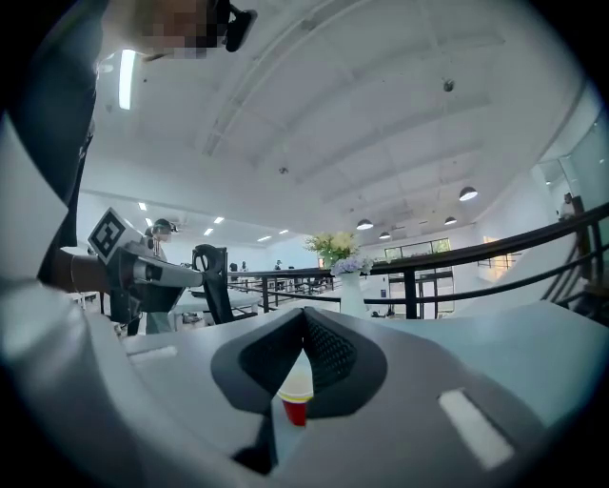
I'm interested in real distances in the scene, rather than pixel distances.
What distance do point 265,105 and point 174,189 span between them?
7.313ft

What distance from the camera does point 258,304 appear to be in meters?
1.439

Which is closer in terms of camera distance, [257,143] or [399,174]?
[257,143]

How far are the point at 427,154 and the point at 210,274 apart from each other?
510.8 centimetres

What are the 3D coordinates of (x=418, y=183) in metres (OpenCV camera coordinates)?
(3.803, -1.813, 3.943)

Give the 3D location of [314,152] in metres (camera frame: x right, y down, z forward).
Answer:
(0.224, -2.035, 3.136)

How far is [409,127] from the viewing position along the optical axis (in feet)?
7.368

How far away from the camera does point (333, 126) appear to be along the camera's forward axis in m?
2.447

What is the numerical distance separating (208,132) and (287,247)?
210.23 inches

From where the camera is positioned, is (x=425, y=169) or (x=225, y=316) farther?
(x=425, y=169)

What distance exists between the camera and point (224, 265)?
68.3cm

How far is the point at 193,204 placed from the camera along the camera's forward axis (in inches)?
95.65

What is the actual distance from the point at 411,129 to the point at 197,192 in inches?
189.74

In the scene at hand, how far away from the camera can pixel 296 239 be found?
685.0 centimetres

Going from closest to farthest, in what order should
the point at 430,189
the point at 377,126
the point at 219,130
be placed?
1. the point at 219,130
2. the point at 377,126
3. the point at 430,189

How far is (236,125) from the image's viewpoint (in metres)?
2.100

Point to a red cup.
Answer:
(297, 401)

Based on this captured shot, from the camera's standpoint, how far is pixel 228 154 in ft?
9.049
